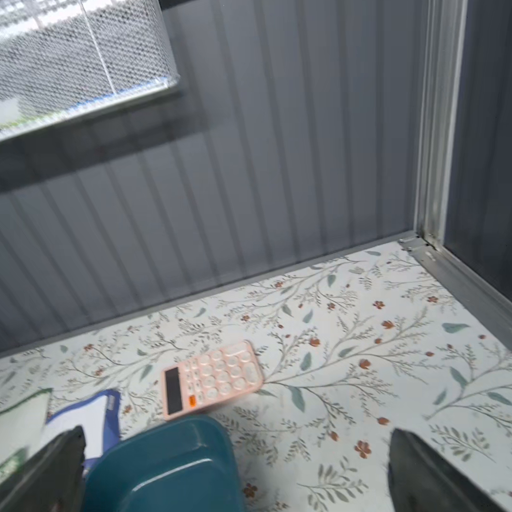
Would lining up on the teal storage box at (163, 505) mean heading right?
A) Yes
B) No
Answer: B
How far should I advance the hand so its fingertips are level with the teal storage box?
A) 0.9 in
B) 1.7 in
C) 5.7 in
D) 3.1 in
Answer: C
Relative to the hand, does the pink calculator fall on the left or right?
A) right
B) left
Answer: B
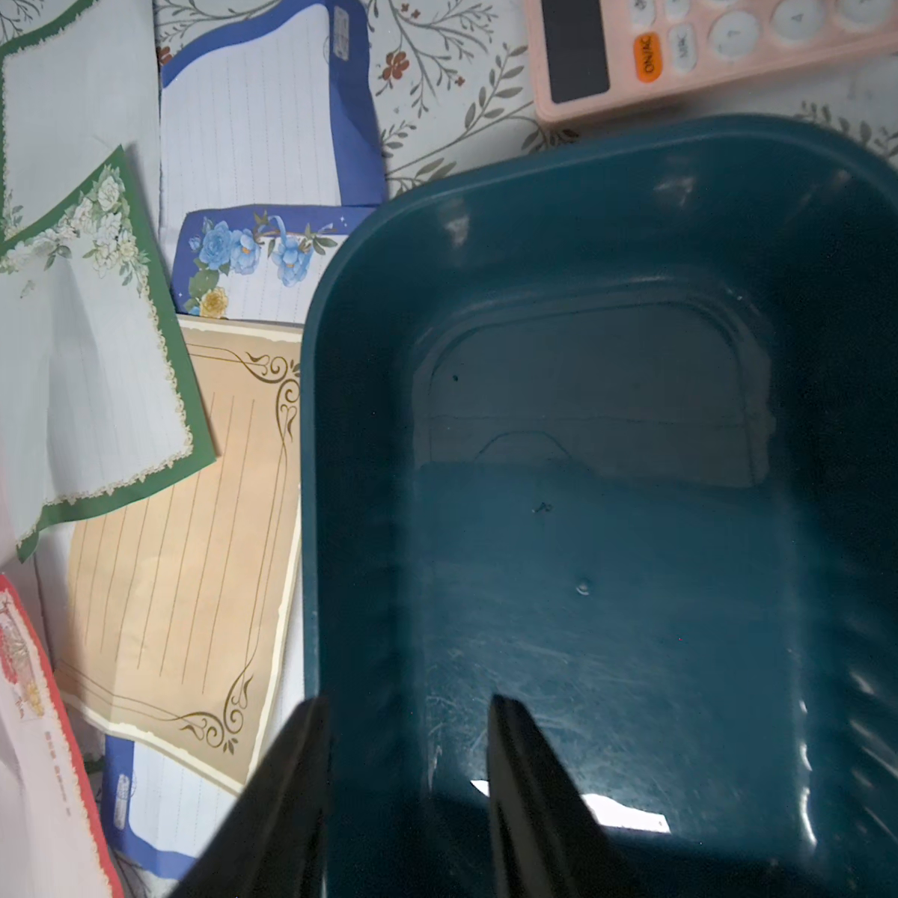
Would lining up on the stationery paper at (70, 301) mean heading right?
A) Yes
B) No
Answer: B
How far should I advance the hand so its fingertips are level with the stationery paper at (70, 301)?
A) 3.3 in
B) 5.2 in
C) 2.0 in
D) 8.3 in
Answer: D
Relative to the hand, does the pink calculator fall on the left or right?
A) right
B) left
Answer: A
